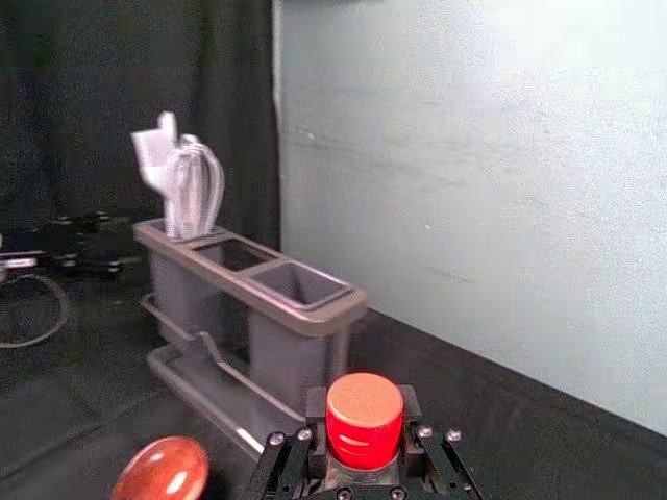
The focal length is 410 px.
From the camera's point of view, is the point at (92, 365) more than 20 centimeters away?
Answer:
yes
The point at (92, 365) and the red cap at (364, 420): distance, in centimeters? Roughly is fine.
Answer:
42 centimeters
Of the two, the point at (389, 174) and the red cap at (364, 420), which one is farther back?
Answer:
the point at (389, 174)
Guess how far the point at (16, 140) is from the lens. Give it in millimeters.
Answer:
725 millimeters
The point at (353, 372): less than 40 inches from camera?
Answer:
yes
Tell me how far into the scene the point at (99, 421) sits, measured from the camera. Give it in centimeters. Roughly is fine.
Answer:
37 centimeters
